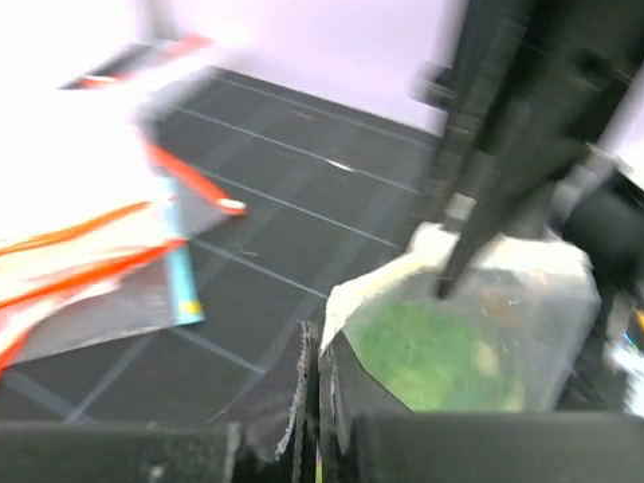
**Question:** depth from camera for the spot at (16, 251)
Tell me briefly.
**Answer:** Close to 518 millimeters.

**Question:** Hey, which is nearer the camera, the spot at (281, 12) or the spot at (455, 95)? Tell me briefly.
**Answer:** Should be the spot at (455, 95).

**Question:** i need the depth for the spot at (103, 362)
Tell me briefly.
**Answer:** Around 448 millimeters.

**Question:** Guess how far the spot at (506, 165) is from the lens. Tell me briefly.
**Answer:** 166 millimeters.

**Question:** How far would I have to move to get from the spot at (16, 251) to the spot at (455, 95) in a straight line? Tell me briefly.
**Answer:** Around 490 millimeters, point to point.

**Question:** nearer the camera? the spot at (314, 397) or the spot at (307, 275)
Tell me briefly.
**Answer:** It's the spot at (314, 397).

